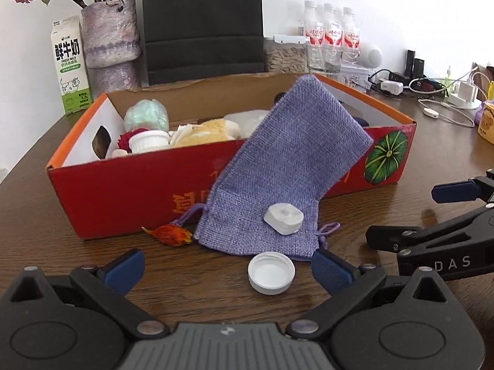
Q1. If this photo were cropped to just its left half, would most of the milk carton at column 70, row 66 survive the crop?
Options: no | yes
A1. yes

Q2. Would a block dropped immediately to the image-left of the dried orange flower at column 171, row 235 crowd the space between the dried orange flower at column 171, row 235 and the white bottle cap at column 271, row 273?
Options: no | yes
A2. no

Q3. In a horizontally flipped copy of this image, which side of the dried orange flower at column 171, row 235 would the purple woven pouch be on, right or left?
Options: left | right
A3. left

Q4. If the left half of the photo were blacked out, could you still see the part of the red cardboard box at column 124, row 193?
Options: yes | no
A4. no

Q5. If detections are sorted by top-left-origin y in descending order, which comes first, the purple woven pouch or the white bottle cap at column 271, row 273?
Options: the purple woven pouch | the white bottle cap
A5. the white bottle cap

